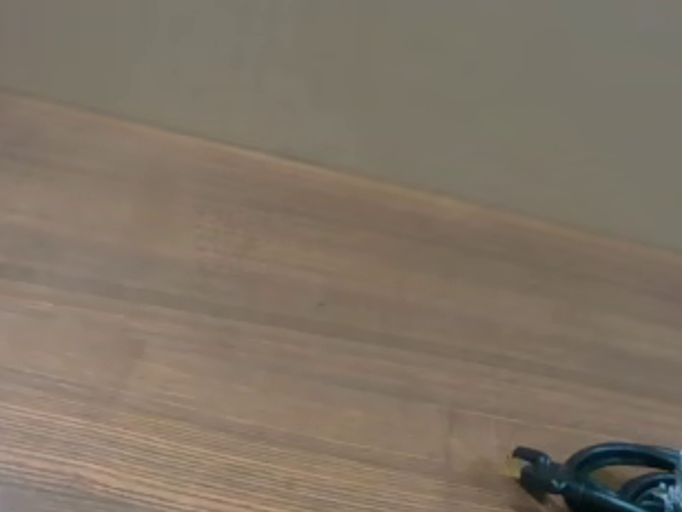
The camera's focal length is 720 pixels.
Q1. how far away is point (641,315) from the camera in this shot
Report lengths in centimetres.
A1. 52.6 centimetres.

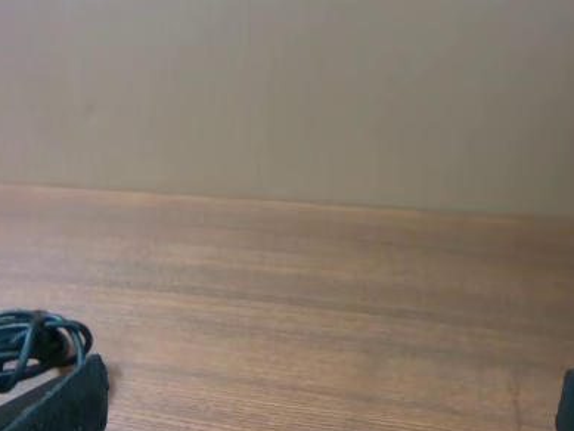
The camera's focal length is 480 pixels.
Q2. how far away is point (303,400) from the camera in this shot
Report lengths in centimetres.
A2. 33.6 centimetres.

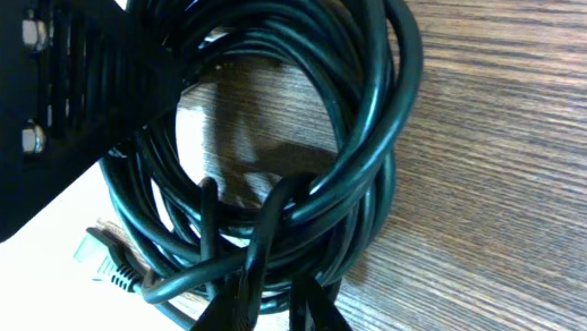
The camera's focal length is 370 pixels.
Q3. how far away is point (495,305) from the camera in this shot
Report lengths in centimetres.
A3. 10.8 centimetres.

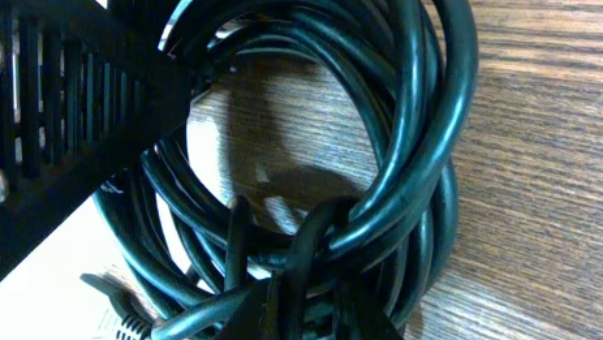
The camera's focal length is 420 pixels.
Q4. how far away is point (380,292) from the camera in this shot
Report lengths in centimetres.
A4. 10.3 centimetres.

